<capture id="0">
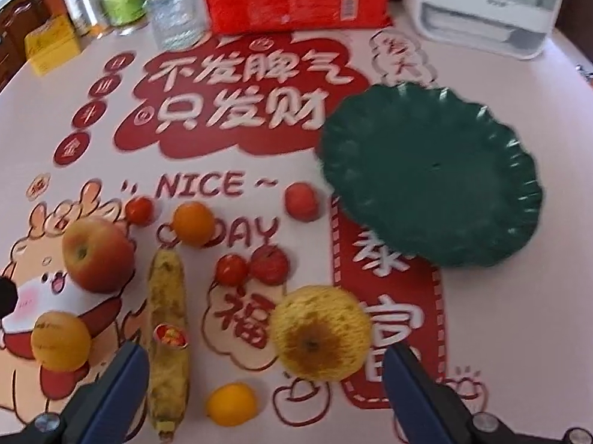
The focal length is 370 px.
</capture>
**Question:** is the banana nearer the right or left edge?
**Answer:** left

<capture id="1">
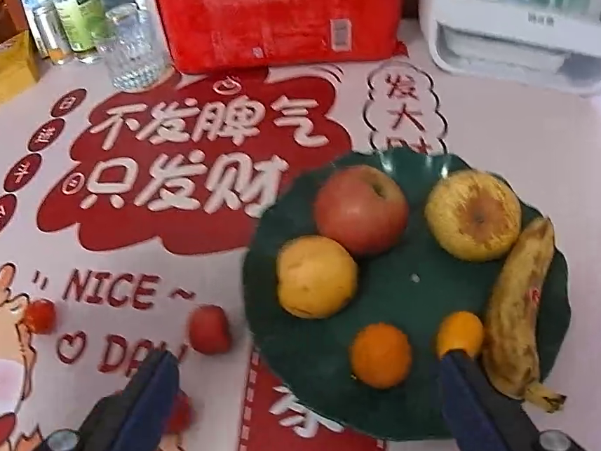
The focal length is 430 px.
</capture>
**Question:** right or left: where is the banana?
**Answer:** right

